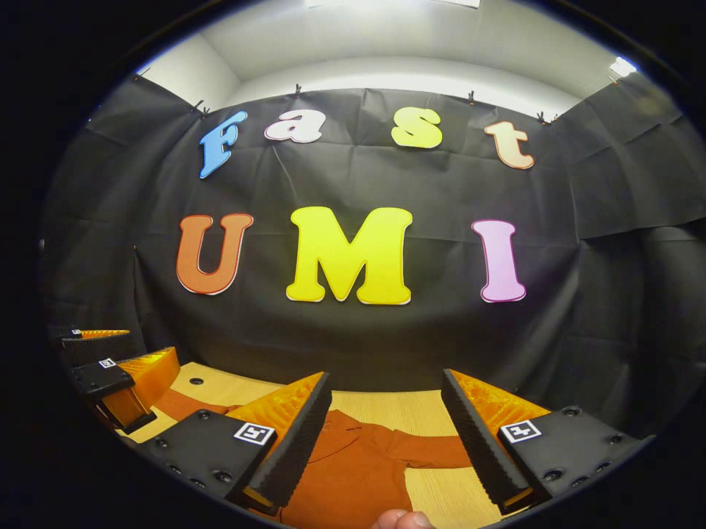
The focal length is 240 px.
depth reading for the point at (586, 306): 53.4 centimeters.
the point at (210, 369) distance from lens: 69.7 centimeters.
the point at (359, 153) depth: 72.5 centimeters.
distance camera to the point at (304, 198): 70.0 centimeters.
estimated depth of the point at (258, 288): 66.5 centimeters.
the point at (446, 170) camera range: 71.7 centimeters.
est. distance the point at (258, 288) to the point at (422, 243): 50.8 centimeters.
